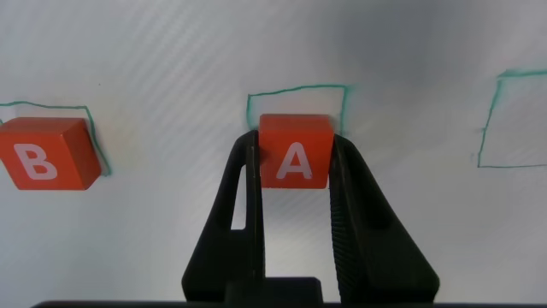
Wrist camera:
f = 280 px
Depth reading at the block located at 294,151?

0.111 meters

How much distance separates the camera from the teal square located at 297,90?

0.117 meters

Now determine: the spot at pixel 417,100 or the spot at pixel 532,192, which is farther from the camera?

the spot at pixel 532,192

